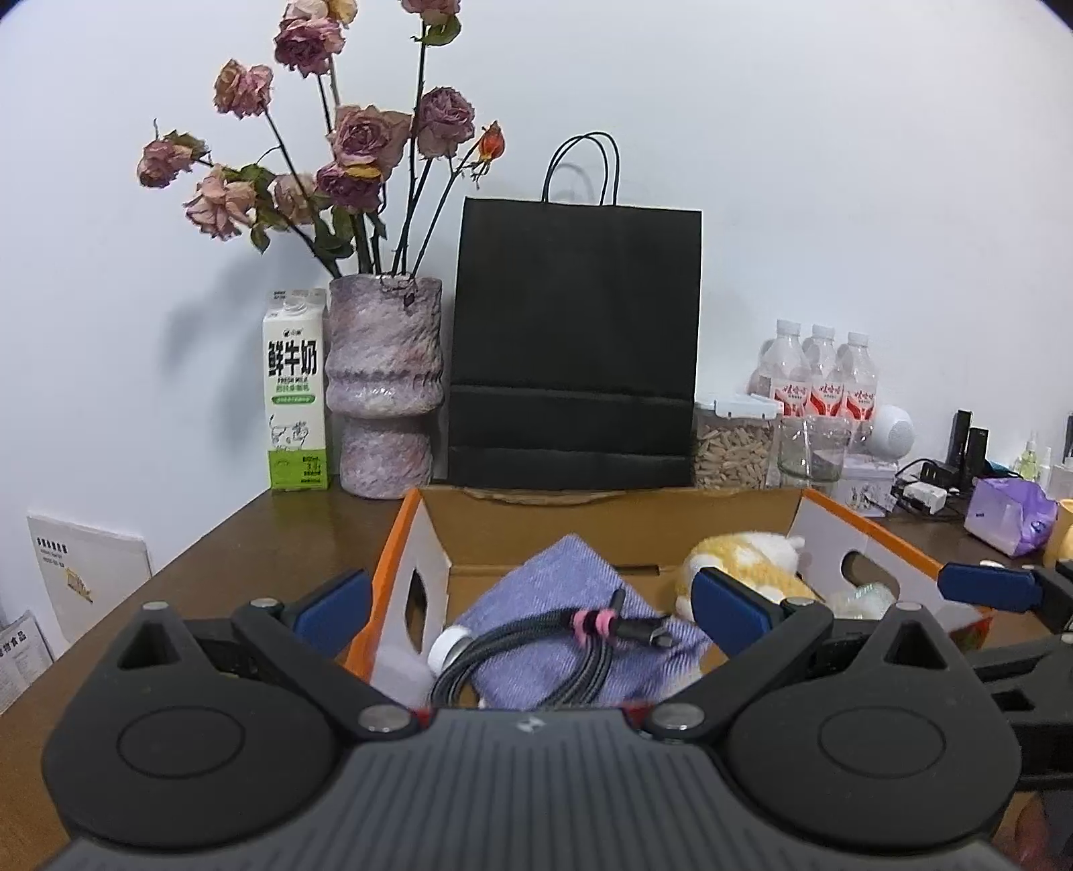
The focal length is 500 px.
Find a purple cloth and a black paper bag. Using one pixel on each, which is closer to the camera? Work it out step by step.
Purple cloth: at (536, 589), depth ≈ 28.0 cm
Black paper bag: at (569, 348), depth ≈ 50.7 cm
Compare the depths: 28.0 < 50.7
Closer: purple cloth
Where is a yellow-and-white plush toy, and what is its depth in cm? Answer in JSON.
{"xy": [736, 556], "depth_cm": 29.8}
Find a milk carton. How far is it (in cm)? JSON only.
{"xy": [296, 388], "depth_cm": 52.5}
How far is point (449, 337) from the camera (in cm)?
57.1
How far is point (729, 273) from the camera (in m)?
0.594
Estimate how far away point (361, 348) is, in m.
0.487
